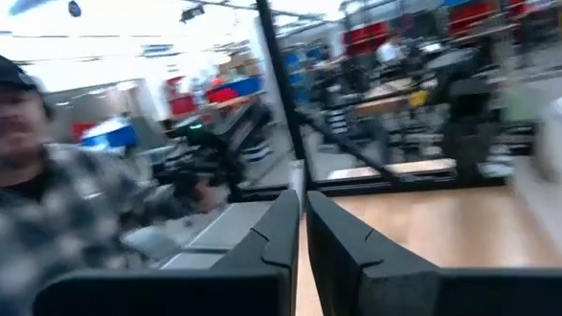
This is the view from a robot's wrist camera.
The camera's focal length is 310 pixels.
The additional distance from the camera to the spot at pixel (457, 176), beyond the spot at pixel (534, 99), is 19 cm.
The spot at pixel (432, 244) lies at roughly 53 cm from the camera.
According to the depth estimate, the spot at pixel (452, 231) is 56 cm from the camera.
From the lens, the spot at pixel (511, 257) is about 46 cm away.
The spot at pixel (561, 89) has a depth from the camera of 50 cm.
